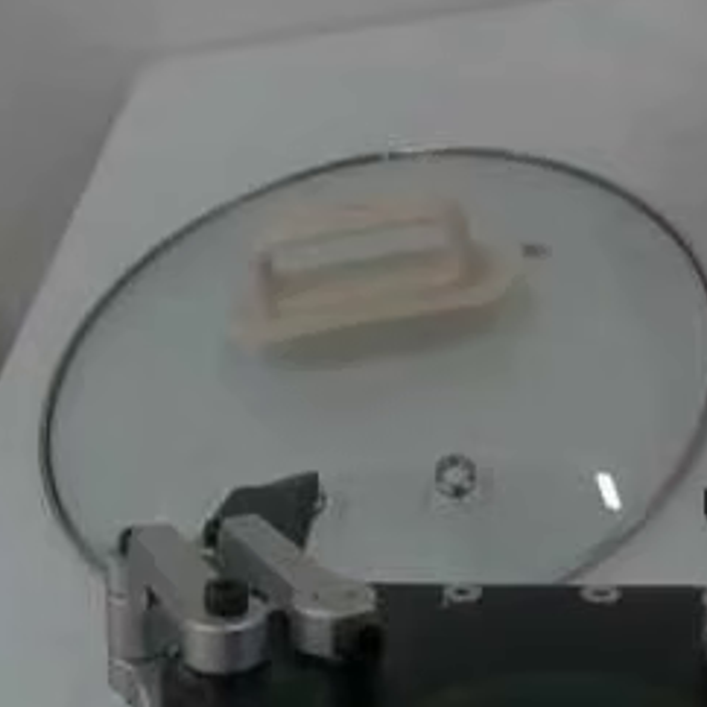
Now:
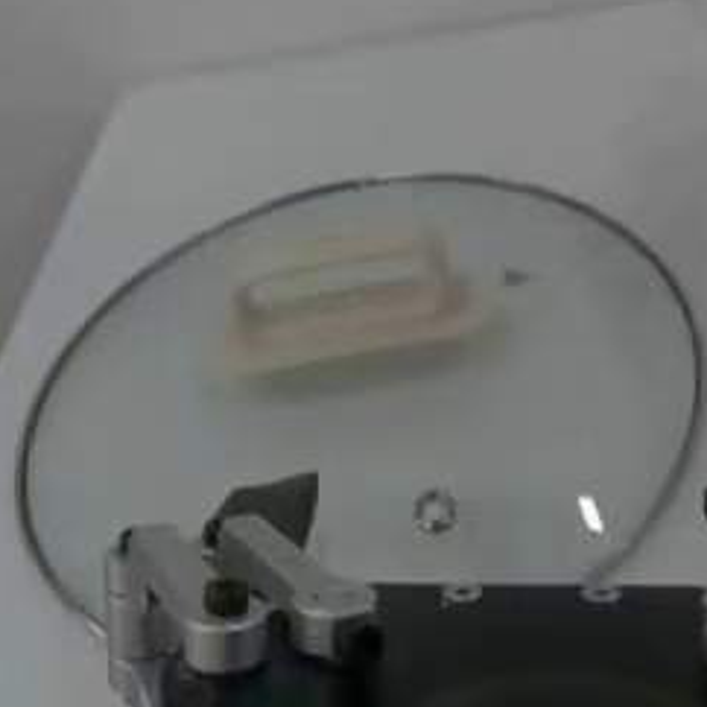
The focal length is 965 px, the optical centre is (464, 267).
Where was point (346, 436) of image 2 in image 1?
[366, 403]
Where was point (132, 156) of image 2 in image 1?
[154, 130]
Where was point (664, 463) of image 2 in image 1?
[682, 434]
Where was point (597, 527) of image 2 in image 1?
[614, 504]
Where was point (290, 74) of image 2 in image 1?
[311, 50]
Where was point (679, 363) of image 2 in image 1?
[698, 335]
